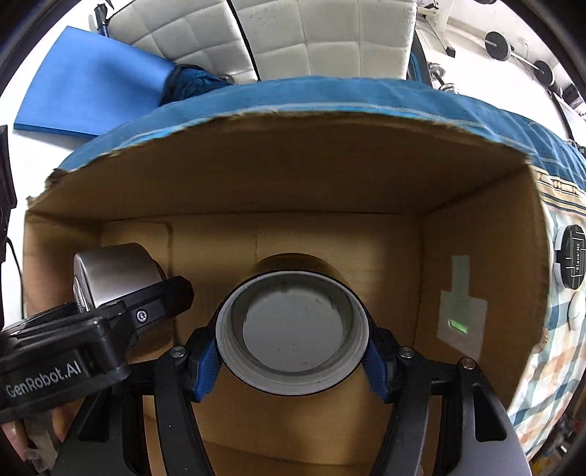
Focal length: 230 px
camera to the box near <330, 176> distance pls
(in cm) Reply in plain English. The box near <330, 176> lies at roughly 9 centimetres from the camera.
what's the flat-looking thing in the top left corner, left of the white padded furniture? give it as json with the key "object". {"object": "a smooth bright blue item, maybe a folder or mat"}
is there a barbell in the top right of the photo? yes, there's what looks like a barbell with dark weights on the floor up there.
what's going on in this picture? a black gripper is holding a round container with a grey lid over an open cardboard box, with checked fabric and some white padded furniture around it.
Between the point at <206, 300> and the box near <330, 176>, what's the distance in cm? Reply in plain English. The actual distance between the point at <206, 300> and the box near <330, 176> is close to 13 centimetres.
